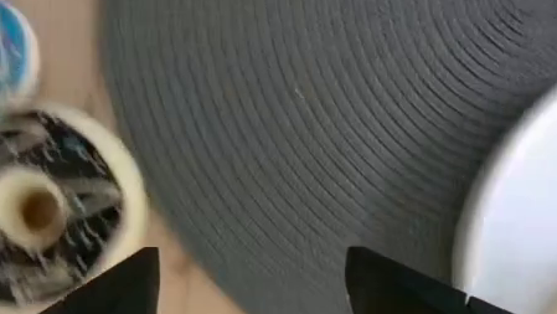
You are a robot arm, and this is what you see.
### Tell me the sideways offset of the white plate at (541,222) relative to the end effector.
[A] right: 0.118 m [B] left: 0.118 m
A

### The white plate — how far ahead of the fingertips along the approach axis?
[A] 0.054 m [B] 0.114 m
A

